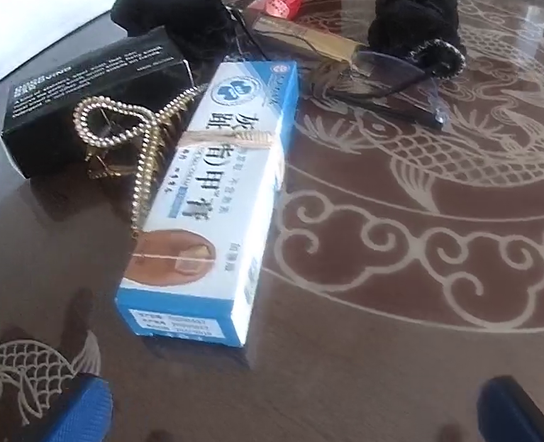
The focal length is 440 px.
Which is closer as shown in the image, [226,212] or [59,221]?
[226,212]

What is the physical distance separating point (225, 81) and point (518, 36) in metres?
0.25

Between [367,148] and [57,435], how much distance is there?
176 mm

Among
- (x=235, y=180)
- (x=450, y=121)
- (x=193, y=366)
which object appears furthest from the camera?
(x=450, y=121)

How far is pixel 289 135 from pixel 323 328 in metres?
0.10

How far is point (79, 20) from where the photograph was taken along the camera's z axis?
1.153 feet

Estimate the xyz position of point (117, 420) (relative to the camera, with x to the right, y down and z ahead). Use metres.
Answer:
(-0.053, 0.066, 0.128)

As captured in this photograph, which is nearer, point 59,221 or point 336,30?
point 59,221

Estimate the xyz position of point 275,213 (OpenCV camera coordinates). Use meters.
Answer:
(0.001, -0.003, 0.181)

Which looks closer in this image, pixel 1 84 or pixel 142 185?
pixel 142 185

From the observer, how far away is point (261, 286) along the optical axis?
0.520 ft

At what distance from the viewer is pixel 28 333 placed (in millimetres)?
153

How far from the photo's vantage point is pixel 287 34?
0.837 feet

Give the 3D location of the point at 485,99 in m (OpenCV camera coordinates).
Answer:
(0.124, -0.073, 0.228)

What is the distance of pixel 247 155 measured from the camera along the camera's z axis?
0.17 meters

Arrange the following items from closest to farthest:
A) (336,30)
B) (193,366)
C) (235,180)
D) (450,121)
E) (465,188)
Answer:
1. (193,366)
2. (235,180)
3. (465,188)
4. (450,121)
5. (336,30)

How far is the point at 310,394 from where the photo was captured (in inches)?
5.13

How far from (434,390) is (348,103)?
15.2cm

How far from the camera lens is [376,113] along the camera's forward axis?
0.22m

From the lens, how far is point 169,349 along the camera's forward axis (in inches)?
5.70

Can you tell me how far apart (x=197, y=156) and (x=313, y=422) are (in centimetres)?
10.9

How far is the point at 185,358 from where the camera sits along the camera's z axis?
0.14 m

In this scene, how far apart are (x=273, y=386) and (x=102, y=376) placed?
6.1 cm
